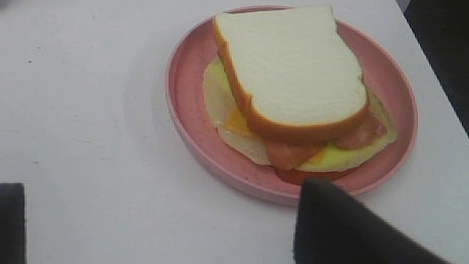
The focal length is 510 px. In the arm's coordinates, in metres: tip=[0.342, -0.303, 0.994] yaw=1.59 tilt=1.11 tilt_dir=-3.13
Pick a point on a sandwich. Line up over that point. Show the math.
Sandwich: at (291, 69)
Spot straight below the gripper: below the picture
Error right in the picture ≈ 0.114 m
Error up in the picture ≈ 0.230 m
Picture right, in the arm's axes = (cos(yaw), sin(yaw)) = (cos(1.59), sin(1.59)) = (-0.019, 1.000)
Picture up, in the arm's axes = (-sin(yaw), cos(yaw)) = (-1.000, -0.019)
Move = error right * picture right + error up * picture up = 0.114 * (-0.019, 1.000) + 0.230 * (-1.000, -0.019) = (-0.232, 0.110) m
Goal = tip + move = (0.342, -0.303) + (-0.232, 0.110) = (0.110, -0.193) m
Distance to move = sqrt((-0.232)^2 + 0.110^2) = 0.257 m
Already lined up (within 0.02 m)? 0.257 >= 0.02, so no
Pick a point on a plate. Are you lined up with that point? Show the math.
Plate: at (187, 121)
Spot straight below the gripper: below the picture
Error right in the picture ≈ 0.033 m
Error up in the picture ≈ 0.210 m
Picture right, in the arm's axes = (cos(yaw), sin(yaw)) = (cos(1.59), sin(1.59)) = (-0.019, 1.000)
Picture up, in the arm's axes = (-sin(yaw), cos(yaw)) = (-1.000, -0.019)
Move = error right * picture right + error up * picture up = 0.033 * (-0.019, 1.000) + 0.210 * (-1.000, -0.019) = (-0.211, 0.029) m
Goal = tip + move = (0.342, -0.303) + (-0.211, 0.029) = (0.131, -0.274) m
Distance to move = sqrt((-0.211)^2 + 0.029^2) = 0.213 m
Lined up (within 0.02 m)? 0.213 >= 0.02, so no
